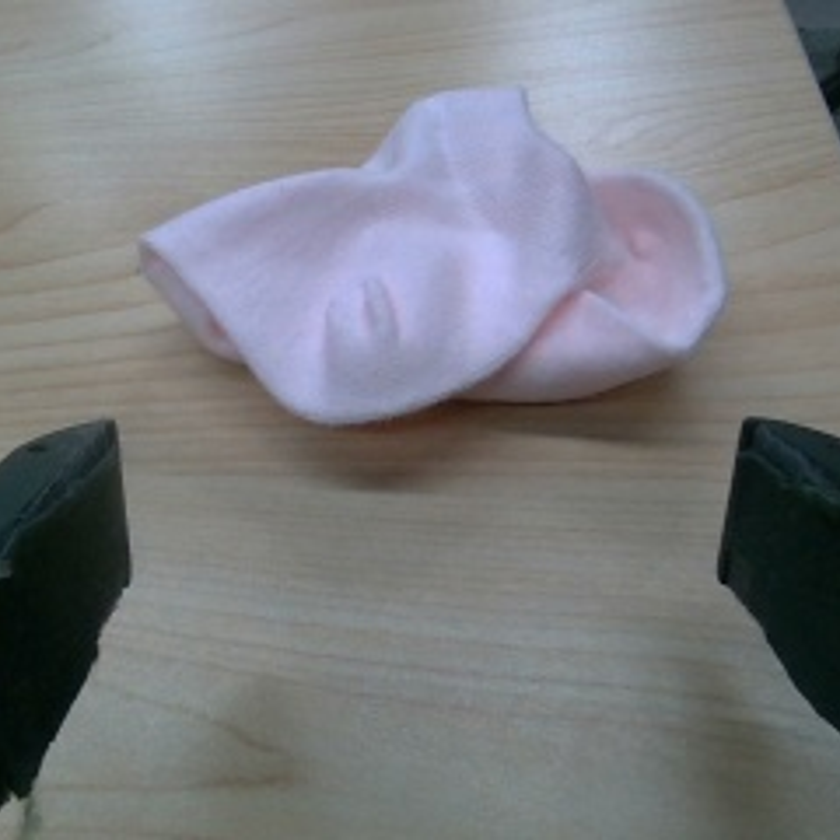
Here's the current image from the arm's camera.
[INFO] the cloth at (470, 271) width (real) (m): 0.09
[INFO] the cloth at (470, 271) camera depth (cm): 14
